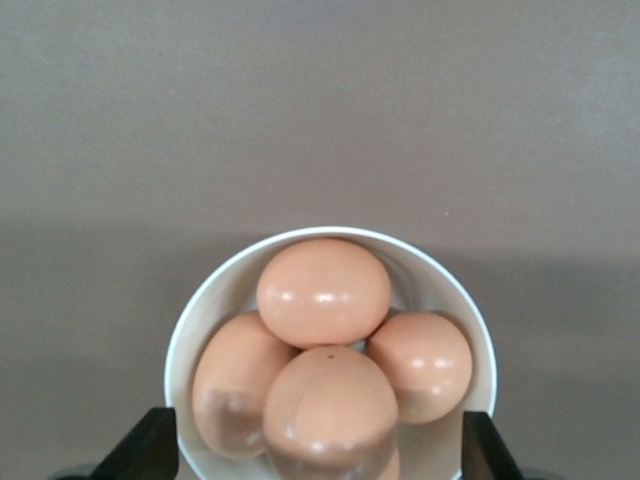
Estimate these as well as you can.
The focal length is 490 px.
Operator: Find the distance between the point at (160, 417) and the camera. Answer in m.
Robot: 0.143 m
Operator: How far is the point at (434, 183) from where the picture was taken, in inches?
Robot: 8.2 in
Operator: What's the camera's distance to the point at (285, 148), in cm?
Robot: 20.7 cm
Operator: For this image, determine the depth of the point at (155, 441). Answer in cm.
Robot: 13.7 cm
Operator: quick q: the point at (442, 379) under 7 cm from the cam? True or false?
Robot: false
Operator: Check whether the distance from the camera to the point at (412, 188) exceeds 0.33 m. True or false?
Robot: false
